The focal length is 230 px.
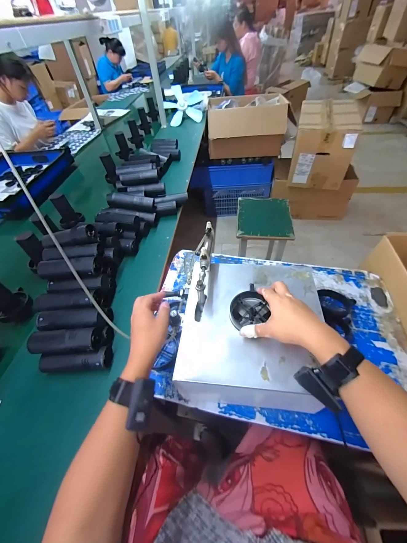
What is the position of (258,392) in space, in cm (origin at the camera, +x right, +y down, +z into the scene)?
(13.1, 28.6, 53.3)

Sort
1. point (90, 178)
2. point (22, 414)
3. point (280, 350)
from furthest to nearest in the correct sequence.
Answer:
point (90, 178), point (22, 414), point (280, 350)

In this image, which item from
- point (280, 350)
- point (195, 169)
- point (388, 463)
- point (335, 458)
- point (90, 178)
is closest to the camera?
point (388, 463)

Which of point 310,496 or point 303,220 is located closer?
point 310,496

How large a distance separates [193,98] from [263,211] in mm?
1411

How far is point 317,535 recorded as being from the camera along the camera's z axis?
0.406 m

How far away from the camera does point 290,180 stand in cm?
174.9

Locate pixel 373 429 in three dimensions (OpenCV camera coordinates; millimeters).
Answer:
(235, 218, 312)

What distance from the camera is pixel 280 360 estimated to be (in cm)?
43.0

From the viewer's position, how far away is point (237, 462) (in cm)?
56.6

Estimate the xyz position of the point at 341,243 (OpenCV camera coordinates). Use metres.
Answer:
(1.171, -0.233, 1.908)

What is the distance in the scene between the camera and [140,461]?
2.118 ft

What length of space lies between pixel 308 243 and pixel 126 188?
5.220 ft

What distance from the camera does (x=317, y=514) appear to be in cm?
44.5

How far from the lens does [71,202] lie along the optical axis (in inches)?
61.04

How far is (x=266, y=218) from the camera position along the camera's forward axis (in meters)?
1.076

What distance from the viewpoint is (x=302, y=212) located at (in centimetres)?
194.2

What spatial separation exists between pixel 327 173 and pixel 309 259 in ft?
2.274

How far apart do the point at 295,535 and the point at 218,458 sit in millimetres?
623

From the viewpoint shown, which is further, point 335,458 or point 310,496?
point 335,458

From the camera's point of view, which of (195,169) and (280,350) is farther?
(195,169)

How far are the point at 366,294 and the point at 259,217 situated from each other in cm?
56.6

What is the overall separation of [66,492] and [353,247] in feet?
7.225
